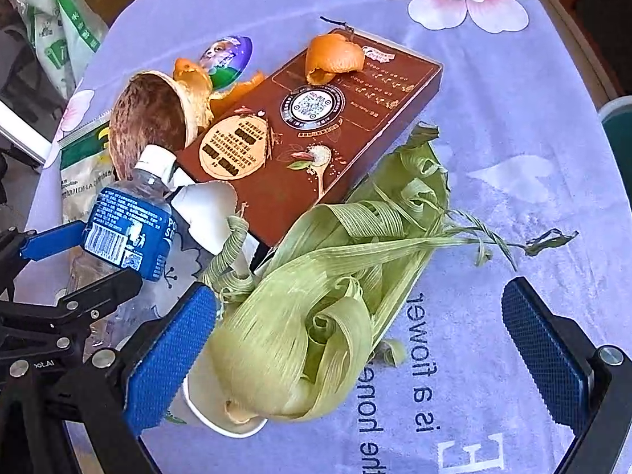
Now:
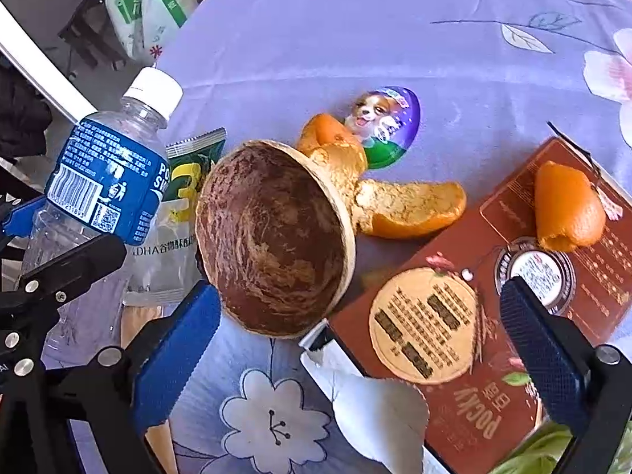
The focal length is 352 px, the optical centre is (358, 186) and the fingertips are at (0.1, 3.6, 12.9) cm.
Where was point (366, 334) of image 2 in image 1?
[197, 159]
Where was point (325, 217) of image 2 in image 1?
[181, 112]
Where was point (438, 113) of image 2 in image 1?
[262, 42]
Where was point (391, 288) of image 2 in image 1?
[213, 131]
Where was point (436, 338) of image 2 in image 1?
[240, 151]
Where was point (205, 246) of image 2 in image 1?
[117, 161]
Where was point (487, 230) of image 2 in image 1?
[276, 87]
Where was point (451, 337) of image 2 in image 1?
[249, 149]
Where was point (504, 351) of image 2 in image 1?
[287, 150]
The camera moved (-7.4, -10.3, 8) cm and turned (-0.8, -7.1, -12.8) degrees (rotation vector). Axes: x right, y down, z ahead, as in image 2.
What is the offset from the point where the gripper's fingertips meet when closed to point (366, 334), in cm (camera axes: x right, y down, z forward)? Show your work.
Same point in image 1: (197, 159)
Lens distortion: too large to triangulate
Estimated depth ~ 13.9 cm
Right of the camera ~ 0.3 cm
Down from the camera ~ 6.3 cm
From the fingertips = (right, down, depth) - fingertips = (0.3, 6.3, 13.9) - (0.1, 3.6, 12.9) = (0.2, 2.7, 1.0) cm
Between the fingers? no
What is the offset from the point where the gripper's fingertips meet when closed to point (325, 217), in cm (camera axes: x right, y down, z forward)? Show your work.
Same point in image 1: (181, 112)
Lens distortion: too large to triangulate
Estimated depth ~ 18.1 cm
Right of the camera = (x - centre x) * depth / focal length = (325 - 358) * 18.1 / 352 = -1.7 cm
Down from the camera = (y - centre y) * depth / focal length = (217 - 186) * 18.1 / 352 = 1.6 cm
From the fingertips = (right, down, depth) - fingertips = (-1.7, 1.6, 18.1) - (0.1, 3.6, 12.9) = (-1.8, -2.0, 5.2) cm
Between the fingers? no
